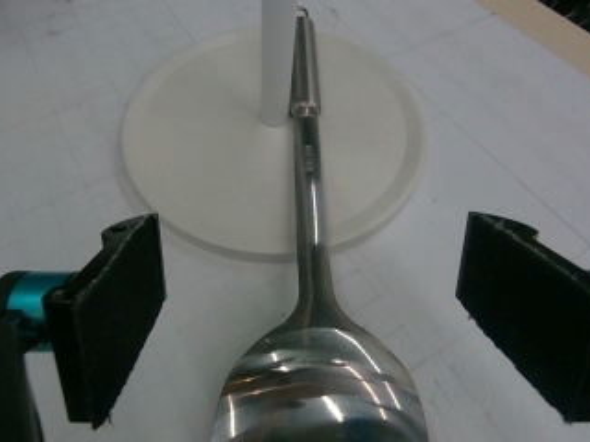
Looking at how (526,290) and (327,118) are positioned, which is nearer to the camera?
(526,290)

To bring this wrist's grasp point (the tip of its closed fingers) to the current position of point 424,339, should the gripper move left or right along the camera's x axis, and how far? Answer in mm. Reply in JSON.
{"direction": "right", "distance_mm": 67}

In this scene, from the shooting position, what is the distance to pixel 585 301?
0.225ft

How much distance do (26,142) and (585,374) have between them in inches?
12.58

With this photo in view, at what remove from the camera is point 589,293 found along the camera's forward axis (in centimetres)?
6.8

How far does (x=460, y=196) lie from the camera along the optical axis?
0.876ft

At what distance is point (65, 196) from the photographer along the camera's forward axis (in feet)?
0.81

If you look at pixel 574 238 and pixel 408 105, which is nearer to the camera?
pixel 574 238

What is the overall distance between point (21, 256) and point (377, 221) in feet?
0.69

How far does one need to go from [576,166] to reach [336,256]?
0.18 meters

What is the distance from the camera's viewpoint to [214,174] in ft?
0.82

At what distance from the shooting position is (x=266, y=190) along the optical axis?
0.25 m

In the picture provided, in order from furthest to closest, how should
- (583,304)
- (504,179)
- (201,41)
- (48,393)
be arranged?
(201,41) > (504,179) > (48,393) > (583,304)

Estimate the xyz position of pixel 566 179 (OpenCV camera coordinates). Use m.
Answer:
(0.182, -0.028, 0.279)

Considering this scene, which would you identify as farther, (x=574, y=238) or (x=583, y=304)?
(x=574, y=238)

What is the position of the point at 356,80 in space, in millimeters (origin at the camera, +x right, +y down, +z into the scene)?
(45, -105, 301)

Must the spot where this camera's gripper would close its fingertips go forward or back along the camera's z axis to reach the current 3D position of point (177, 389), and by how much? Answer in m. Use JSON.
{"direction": "forward", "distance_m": 0.081}

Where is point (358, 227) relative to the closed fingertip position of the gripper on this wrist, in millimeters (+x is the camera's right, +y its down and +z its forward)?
(35, -3, 125)

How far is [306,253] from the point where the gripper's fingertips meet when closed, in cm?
11.0

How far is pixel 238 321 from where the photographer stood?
21.4cm

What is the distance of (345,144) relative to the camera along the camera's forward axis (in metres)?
0.27

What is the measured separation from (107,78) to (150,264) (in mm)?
276

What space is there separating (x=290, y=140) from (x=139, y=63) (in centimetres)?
15.3

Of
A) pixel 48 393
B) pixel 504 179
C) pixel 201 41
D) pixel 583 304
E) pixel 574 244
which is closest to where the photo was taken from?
pixel 583 304

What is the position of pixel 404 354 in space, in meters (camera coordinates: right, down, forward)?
(0.056, 0.069, 0.211)

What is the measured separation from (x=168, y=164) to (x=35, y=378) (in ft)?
0.46

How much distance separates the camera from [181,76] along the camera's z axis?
29.5cm
